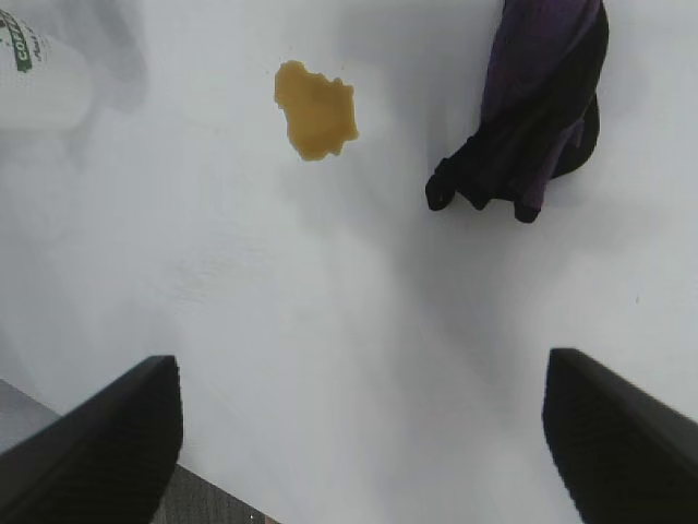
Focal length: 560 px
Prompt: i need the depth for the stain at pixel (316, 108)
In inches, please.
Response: It's about 13.8 inches away.

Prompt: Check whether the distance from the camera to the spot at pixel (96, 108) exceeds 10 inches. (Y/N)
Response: Y

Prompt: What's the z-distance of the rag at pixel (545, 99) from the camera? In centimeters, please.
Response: I'd say 24.3 centimeters.

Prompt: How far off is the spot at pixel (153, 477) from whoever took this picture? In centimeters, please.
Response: The depth is 10.7 centimeters.

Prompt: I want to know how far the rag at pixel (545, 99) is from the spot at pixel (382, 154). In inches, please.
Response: The distance is about 4.2 inches.

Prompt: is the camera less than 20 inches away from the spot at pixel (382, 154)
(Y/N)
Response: Y

